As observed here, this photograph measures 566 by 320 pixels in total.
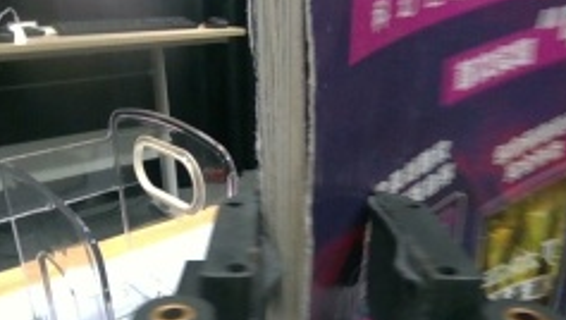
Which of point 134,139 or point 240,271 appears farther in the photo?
point 134,139

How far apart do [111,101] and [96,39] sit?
22.08 inches

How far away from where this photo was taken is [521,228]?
0.15 m

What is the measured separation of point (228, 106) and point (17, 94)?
987mm

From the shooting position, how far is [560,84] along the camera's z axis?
146 mm

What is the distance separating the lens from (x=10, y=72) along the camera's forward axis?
176.4 centimetres

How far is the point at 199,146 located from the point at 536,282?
0.19m

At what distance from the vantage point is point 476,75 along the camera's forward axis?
133mm

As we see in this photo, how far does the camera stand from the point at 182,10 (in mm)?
2151

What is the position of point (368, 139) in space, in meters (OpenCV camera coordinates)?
(0.019, -0.004, 0.116)

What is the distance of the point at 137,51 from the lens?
2.01 metres

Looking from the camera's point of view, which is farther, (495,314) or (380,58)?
(380,58)

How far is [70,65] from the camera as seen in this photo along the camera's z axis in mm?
1878

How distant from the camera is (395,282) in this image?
83mm

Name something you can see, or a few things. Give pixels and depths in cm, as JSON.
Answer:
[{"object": "purple book", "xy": [538, 99], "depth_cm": 14.4}]

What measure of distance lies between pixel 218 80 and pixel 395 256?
2444 mm

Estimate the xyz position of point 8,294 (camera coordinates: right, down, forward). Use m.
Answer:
(-0.221, 0.108, 0.401)
